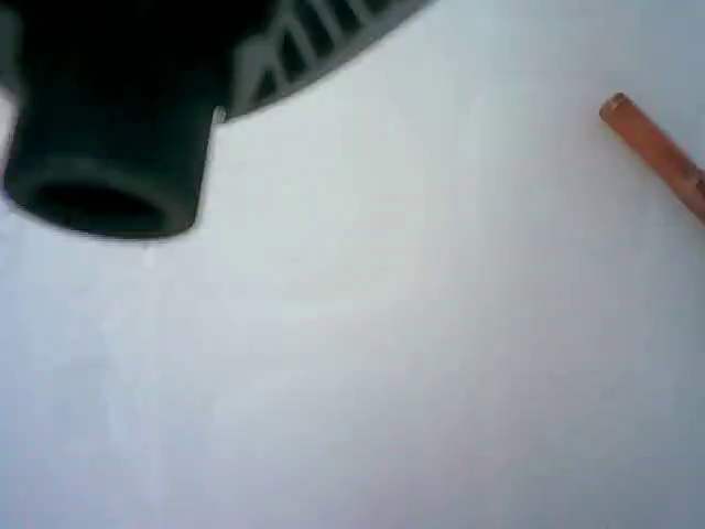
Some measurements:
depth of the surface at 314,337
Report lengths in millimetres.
284mm.
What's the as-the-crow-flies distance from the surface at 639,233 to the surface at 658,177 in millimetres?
~33mm
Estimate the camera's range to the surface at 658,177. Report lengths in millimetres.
That's 280mm.
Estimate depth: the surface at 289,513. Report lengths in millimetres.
That's 283mm.
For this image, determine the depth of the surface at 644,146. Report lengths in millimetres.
Roughly 267mm from the viewpoint.
